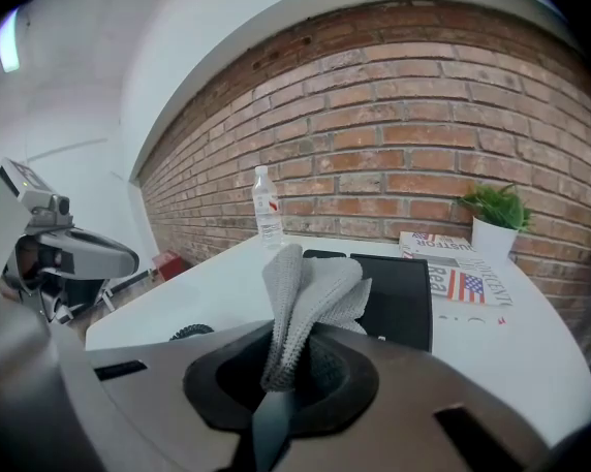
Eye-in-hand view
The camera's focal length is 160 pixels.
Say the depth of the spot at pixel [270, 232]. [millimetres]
Approx. 424mm.
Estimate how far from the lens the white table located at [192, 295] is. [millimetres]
Approx. 261mm.
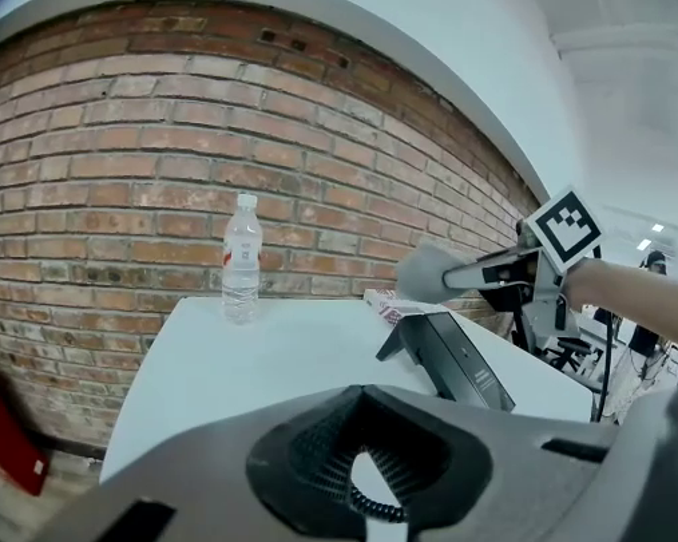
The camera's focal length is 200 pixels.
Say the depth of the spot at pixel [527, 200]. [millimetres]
Approx. 905mm.
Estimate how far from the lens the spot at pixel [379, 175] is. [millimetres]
Approx. 525mm.
